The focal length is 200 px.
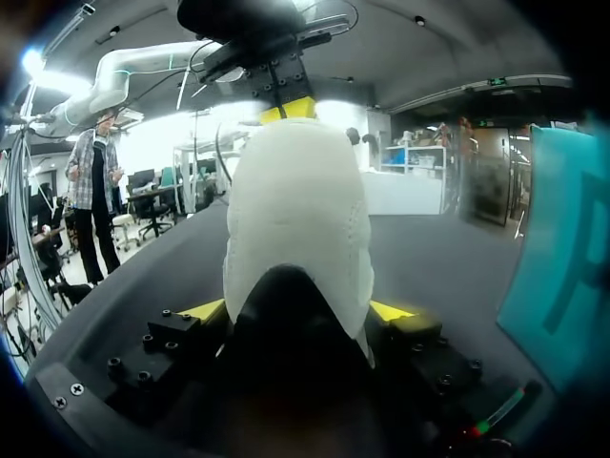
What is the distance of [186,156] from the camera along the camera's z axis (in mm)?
1789

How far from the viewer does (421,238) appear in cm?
29.4

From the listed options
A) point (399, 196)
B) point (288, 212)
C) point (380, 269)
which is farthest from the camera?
point (399, 196)

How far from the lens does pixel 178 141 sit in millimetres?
1638

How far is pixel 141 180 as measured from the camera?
12.153 ft

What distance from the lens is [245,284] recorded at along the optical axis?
76mm

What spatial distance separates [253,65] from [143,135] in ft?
16.823

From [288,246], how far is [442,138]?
372.2 cm

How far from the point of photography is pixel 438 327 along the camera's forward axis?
0.202 feet

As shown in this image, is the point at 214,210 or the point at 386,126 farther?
the point at 386,126

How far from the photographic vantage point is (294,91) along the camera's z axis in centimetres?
11.6

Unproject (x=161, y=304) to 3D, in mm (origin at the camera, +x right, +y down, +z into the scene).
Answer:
(-120, 64, 138)

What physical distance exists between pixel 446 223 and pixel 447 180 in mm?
3216

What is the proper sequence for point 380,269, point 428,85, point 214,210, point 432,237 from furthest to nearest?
point 428,85, point 214,210, point 432,237, point 380,269

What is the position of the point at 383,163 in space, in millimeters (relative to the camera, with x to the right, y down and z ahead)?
(2156, -1713, 4566)

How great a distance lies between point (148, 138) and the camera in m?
3.296

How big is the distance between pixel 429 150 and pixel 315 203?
12.929 ft

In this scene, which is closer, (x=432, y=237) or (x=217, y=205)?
(x=432, y=237)

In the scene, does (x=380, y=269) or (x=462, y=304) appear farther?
(x=380, y=269)

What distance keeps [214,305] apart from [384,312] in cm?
8.7

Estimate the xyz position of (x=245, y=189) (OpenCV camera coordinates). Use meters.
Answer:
(-0.021, -0.016, 0.076)

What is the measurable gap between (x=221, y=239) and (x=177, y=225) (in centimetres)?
17.2

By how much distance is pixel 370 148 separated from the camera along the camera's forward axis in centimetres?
446.2
